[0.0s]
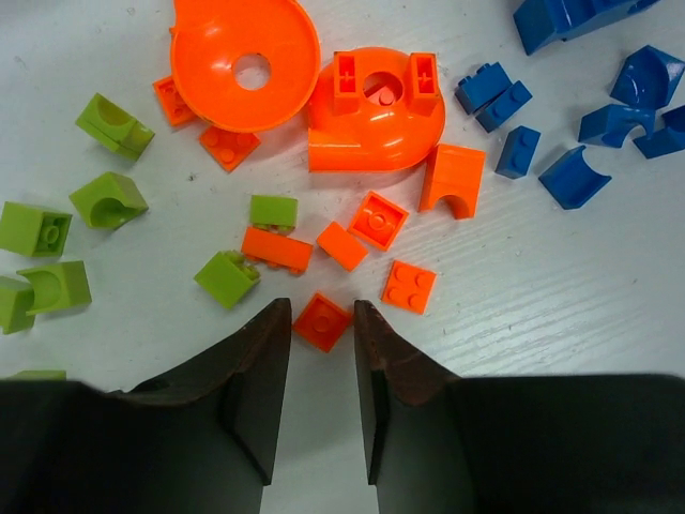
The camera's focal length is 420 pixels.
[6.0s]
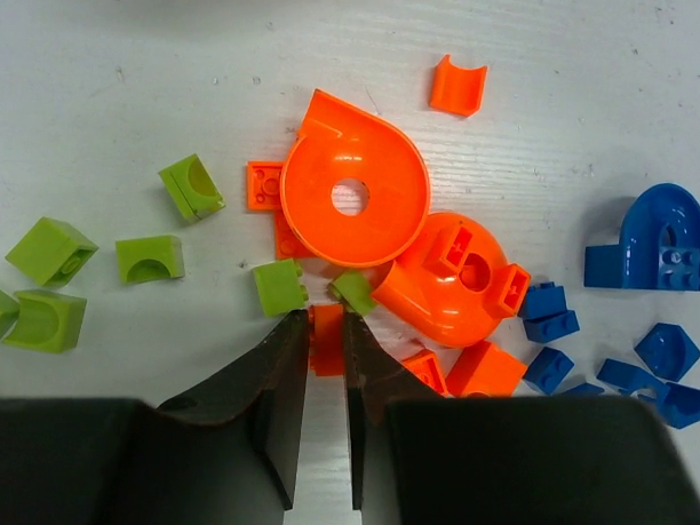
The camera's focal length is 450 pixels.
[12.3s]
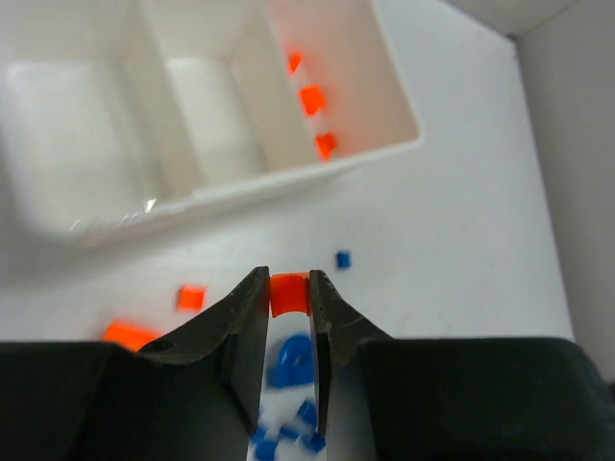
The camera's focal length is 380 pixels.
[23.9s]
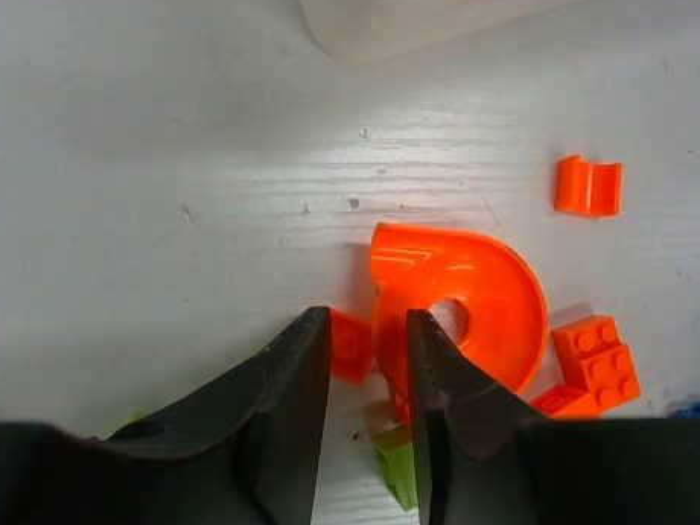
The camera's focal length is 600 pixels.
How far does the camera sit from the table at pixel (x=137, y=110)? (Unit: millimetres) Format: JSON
{"value_mm": 153}
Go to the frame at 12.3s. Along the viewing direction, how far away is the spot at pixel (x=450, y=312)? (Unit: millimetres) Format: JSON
{"value_mm": 416}
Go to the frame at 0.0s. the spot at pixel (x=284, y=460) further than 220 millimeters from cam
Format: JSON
{"value": false}
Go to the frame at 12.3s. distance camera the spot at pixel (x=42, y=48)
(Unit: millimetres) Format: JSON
{"value_mm": 233}
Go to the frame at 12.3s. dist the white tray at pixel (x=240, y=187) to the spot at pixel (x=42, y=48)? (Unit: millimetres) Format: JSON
{"value_mm": 162}
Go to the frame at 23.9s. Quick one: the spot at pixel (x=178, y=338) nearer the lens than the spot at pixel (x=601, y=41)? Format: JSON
{"value": true}
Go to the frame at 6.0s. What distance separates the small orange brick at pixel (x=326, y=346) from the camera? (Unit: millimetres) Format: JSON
{"value_mm": 149}
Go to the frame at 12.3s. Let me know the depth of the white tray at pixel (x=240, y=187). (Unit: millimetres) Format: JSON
{"value_mm": 201}
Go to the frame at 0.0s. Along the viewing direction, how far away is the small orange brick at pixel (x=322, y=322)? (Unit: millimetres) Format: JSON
{"value_mm": 150}
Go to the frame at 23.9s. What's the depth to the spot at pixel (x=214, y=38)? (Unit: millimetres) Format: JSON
{"value_mm": 157}
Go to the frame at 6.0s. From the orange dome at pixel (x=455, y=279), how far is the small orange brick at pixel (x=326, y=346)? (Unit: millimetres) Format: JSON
{"value_mm": 48}
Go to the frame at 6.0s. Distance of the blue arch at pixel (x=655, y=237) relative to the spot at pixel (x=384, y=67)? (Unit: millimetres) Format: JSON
{"value_mm": 115}
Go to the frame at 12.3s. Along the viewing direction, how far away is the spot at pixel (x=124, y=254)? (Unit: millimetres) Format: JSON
{"value_mm": 250}
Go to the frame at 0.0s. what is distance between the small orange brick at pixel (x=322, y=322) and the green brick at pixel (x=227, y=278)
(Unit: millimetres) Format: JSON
{"value_mm": 37}
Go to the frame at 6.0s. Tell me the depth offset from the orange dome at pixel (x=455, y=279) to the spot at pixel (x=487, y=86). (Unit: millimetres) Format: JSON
{"value_mm": 23}
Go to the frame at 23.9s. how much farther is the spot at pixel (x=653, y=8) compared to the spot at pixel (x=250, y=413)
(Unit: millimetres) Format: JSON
{"value_mm": 99}
